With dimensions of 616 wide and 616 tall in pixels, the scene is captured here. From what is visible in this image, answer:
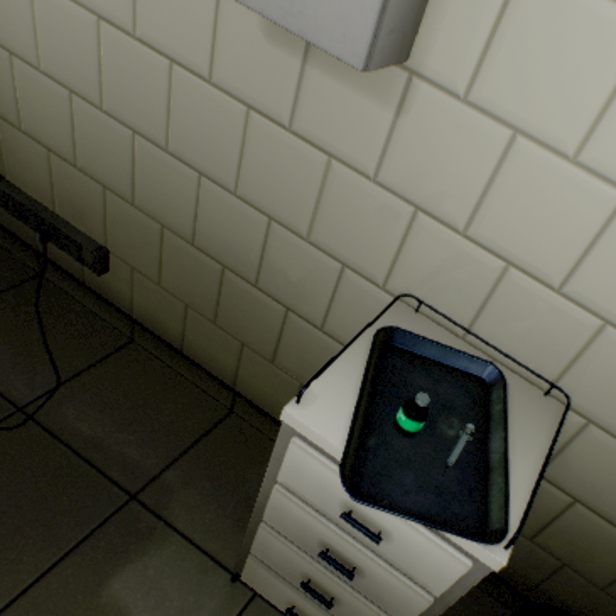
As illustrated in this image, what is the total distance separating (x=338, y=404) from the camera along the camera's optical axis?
3.56 feet

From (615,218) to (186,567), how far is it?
58.5 inches

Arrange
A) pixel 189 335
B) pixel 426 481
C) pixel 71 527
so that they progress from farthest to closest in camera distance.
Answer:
pixel 189 335, pixel 71 527, pixel 426 481

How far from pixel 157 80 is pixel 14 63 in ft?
2.00

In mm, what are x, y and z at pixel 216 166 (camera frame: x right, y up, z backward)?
(-241, 380, -1592)

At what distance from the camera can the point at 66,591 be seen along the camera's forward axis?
58.8 inches

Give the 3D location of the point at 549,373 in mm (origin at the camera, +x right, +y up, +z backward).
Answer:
(594, -163, -1260)

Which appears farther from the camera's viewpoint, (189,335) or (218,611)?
(189,335)

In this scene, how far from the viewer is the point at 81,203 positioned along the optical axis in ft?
6.67

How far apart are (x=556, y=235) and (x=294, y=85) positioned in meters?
0.69

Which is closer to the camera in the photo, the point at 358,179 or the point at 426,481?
the point at 426,481

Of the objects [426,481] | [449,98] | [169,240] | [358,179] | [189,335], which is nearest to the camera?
[426,481]

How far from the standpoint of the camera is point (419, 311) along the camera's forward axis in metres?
1.41

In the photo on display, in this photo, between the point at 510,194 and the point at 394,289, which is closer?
the point at 510,194

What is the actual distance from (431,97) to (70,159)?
4.27ft

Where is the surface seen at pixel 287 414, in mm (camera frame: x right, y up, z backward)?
(-36, -212, -1047)

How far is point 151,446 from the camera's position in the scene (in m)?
1.89

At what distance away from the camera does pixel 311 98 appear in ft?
4.36

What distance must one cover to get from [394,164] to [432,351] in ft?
1.44

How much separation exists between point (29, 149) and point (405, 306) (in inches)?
57.9

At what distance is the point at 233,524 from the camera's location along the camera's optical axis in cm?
174

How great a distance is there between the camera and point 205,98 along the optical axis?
1.51 m

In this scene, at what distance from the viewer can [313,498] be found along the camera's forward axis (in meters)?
1.12
